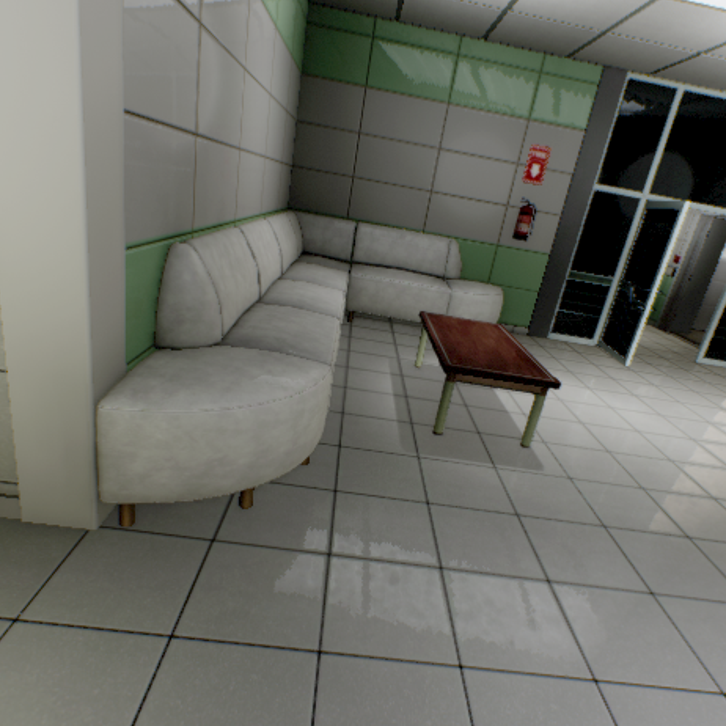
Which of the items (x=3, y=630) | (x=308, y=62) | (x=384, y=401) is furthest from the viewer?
(x=308, y=62)

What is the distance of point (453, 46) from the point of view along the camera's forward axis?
19.6ft

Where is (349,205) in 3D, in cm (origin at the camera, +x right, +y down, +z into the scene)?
(-16, -199, 654)

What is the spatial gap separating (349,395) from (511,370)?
125 cm

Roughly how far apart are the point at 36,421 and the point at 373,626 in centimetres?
149

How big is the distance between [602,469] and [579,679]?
1.92m

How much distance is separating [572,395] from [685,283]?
610cm

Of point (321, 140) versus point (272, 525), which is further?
point (321, 140)

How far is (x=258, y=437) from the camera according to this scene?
2181 mm

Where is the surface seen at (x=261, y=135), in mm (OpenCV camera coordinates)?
(-845, -1896, 4374)

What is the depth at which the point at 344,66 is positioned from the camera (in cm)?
606

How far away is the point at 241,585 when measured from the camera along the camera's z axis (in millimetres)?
1919

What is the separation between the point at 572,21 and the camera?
16.1 feet

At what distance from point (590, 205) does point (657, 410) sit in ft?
10.0

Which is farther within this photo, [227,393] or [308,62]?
[308,62]

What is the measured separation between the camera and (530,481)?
3.06 m

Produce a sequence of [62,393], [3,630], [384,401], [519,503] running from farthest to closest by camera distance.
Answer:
1. [384,401]
2. [519,503]
3. [62,393]
4. [3,630]

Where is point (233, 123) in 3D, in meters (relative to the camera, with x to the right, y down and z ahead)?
(-0.85, -1.57, 3.44)

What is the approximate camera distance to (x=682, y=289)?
30.2ft

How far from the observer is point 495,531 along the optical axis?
8.21 feet

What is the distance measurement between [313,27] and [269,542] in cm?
593

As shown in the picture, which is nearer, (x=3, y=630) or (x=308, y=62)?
(x=3, y=630)

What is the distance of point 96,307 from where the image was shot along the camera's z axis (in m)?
1.85
